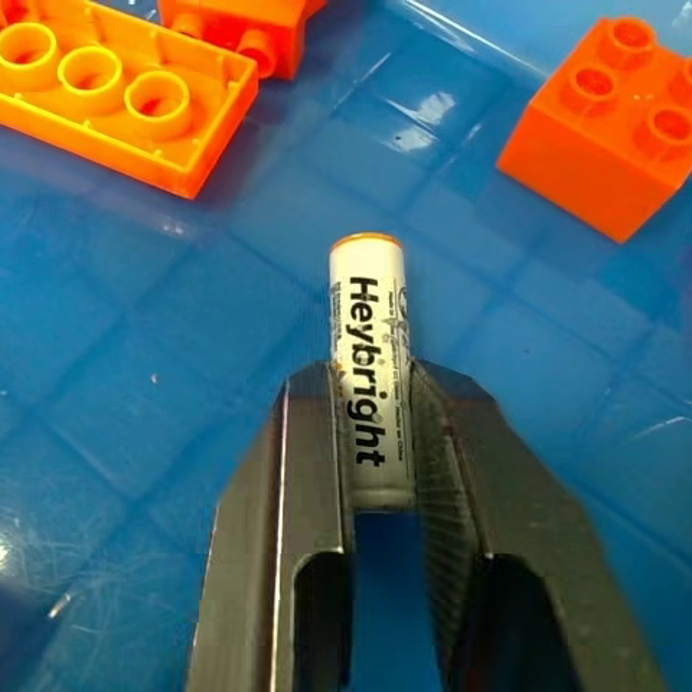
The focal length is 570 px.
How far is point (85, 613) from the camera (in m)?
0.093
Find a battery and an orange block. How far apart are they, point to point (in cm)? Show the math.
Battery: at (369, 327), depth ≈ 10.0 cm
Orange block: at (616, 130), depth ≈ 11.6 cm
Difference across the image ≈ 6.8 cm
Depth difference = 11.6 - 10.0 = 1.6 cm
Total distance = sqrt(difference across the image^2 + depth difference^2) = sqrt(6.8^2 + 1.6^2) = 7.0 cm
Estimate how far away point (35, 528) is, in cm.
9.9
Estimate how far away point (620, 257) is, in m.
0.130
